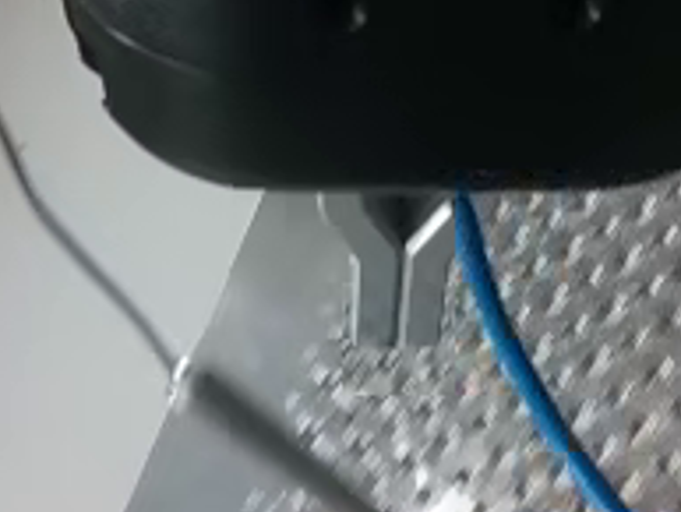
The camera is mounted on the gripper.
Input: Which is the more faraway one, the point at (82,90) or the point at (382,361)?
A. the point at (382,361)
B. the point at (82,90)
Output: B.
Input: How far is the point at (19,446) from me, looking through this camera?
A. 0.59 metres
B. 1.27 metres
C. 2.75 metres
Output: B.
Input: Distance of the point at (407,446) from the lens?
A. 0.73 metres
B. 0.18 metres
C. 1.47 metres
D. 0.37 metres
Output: D.
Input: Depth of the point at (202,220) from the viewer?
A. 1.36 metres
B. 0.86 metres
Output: A.
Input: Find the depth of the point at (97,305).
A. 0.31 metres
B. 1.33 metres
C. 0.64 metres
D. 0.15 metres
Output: B.
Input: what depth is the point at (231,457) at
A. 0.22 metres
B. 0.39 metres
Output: B.
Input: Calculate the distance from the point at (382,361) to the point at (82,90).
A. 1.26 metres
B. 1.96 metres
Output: A.
